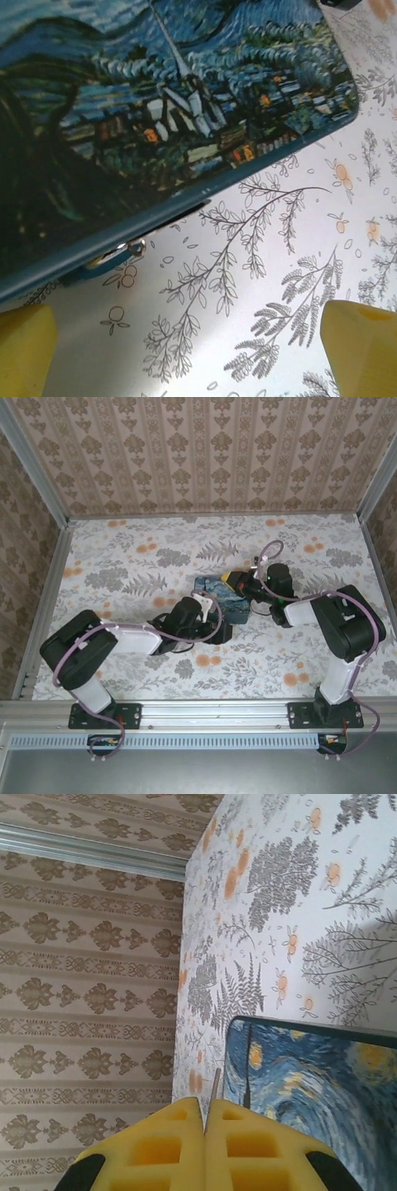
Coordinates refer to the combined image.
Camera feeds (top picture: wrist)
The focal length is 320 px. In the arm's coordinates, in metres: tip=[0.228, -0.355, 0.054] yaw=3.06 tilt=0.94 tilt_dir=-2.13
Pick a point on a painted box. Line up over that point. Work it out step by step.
Painted box: pixel (164, 91)
Going straight down, the gripper lands at: (135, 317)
Error right in the image ≈ -0.030 m (measured parallel to the ground, though from here the point appears right of the landing spot)
Error up in the image ≈ 0.040 m
Image right, in the arm's axes = (cos(yaw), sin(yaw)) = (cos(3.06), sin(3.06)) = (-0.997, 0.082)
Image up, in the arm's axes = (-sin(yaw), cos(yaw)) = (-0.082, -0.997)
Move = error right * image right + error up * image up = -0.030 * (-0.997, 0.082) + 0.040 * (-0.082, -0.997) = (0.027, -0.042) m
New position = tip + move = (0.228, -0.355) + (0.027, -0.042) = (0.255, -0.397) m
Distance to move = sqrt(0.027^2 + (-0.042)^2) = 0.050 m
Lined up already (within 0.02 m)? 0.050 >= 0.02, so no
